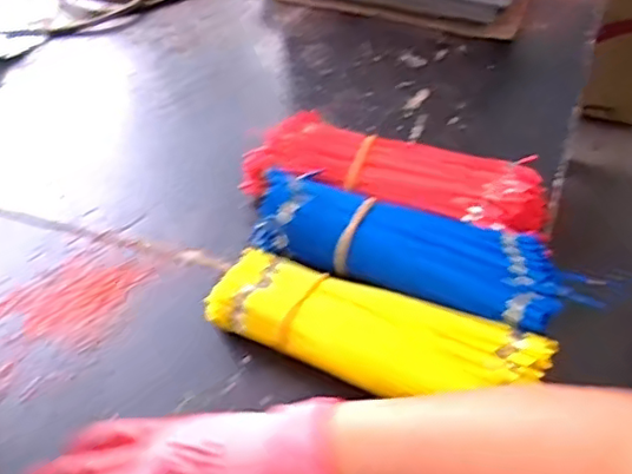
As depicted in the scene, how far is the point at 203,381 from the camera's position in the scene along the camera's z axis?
510 millimetres

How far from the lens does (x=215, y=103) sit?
2.488ft

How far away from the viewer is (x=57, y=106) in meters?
0.76

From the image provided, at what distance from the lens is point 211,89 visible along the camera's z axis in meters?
0.78

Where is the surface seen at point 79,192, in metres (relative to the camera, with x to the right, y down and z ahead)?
(-0.206, -0.040, 0.654)

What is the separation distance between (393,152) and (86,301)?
0.27 meters

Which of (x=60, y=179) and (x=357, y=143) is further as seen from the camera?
(x=60, y=179)

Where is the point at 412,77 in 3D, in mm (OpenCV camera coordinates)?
(109, -179, 757)

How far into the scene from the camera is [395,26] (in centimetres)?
84.4

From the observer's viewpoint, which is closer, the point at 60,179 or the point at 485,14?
the point at 60,179

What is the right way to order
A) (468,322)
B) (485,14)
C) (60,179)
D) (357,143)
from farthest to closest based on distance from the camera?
(485,14) → (60,179) → (357,143) → (468,322)

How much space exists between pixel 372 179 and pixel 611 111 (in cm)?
110.8

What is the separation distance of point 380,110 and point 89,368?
380 millimetres

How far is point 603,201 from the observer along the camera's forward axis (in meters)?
1.33

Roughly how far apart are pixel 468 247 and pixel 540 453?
203 millimetres

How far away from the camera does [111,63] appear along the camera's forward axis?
811mm

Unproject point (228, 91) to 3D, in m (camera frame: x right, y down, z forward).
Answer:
(-0.092, -0.160, 0.774)

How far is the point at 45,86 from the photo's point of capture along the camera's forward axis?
78.2cm

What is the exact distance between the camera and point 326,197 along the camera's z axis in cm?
55.0

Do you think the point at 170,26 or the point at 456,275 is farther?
the point at 170,26

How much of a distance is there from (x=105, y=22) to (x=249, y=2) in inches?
6.75

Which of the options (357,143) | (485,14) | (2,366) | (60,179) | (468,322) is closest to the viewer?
(468,322)

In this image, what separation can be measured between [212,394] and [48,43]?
526 mm
